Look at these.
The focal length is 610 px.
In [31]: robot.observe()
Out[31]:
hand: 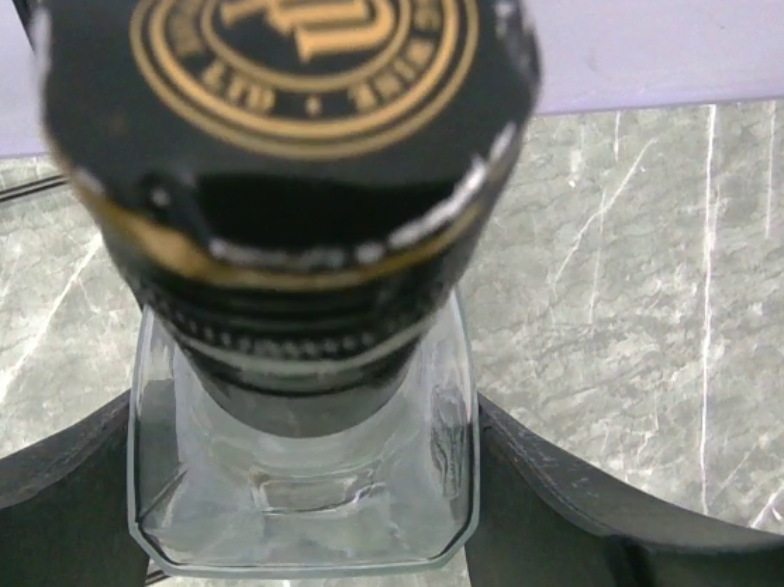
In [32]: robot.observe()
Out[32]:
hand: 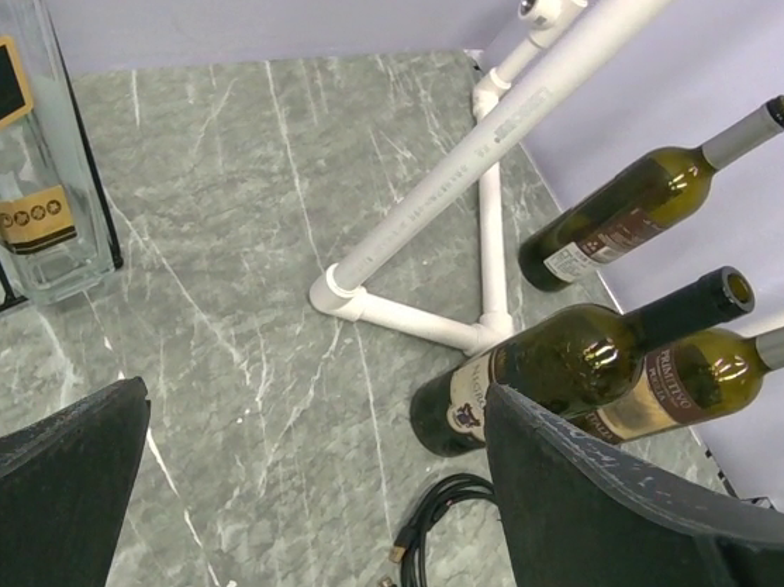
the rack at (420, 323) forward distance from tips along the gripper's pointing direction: 28.6 cm
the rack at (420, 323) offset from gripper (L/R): right 8.0 cm
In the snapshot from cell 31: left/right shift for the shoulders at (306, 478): left 0.1 cm
